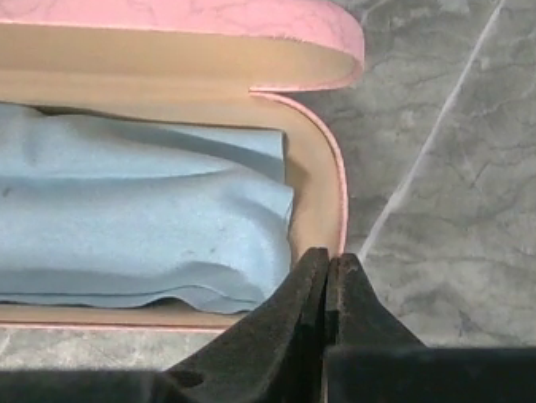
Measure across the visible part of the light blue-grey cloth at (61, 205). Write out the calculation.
True size ≈ 4.9 cm
Edges: (58, 302), (65, 114)
Size in pixels = √((65 - 58)² + (302 - 114)²) = 188 px
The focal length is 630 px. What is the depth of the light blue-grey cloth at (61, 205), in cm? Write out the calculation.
Distance from the camera = focal length · true size / size in pixels = 630 · 4.9 / 188 = 16.4 cm
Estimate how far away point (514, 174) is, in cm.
17.9
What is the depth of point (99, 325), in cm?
16.5
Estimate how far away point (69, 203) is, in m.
0.157
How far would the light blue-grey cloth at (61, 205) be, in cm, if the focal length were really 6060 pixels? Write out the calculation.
Distance from the camera = focal length · true size / size in pixels = 6060 · 4.9 / 188 = 157.9 cm
